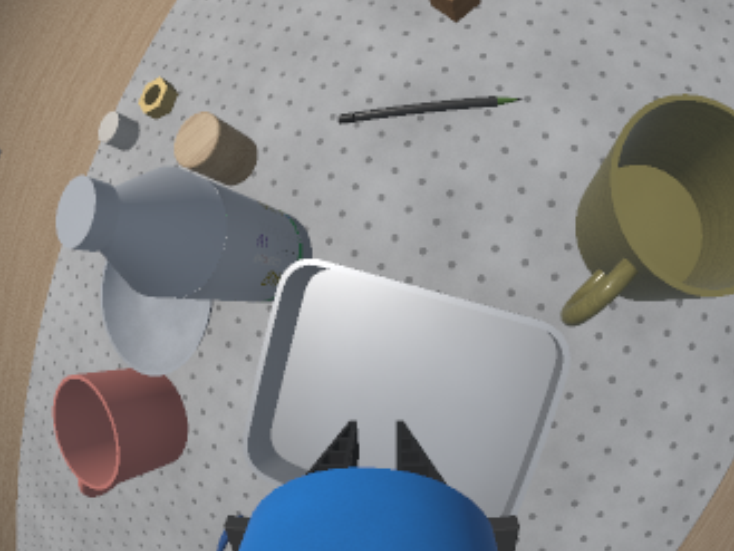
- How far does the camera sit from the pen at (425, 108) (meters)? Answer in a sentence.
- The pen at (425, 108) lies at roughly 0.276 metres from the camera.
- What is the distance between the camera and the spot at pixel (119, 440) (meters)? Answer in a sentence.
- The spot at pixel (119, 440) is at a depth of 0.253 metres.
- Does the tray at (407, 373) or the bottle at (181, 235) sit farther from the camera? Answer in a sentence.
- When the tray at (407, 373) and the bottle at (181, 235) are compared by camera distance, the farther is the tray.
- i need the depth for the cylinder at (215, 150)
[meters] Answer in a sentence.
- Seen from the camera, the cylinder at (215, 150) lies at a depth of 0.273 metres.
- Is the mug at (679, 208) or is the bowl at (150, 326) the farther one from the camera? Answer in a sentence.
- Between the bowl at (150, 326) and the mug at (679, 208), the one that lies farther from the camera is the bowl.
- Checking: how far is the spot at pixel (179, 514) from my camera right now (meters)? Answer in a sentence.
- As far as I can tell, the spot at pixel (179, 514) is 0.324 metres from the camera.
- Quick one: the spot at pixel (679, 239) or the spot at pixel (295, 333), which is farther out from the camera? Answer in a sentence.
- Of the spot at pixel (295, 333) and the spot at pixel (679, 239), the one sitting further away is the spot at pixel (295, 333).
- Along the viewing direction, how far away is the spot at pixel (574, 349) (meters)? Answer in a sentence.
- The spot at pixel (574, 349) is at a depth of 0.243 metres.
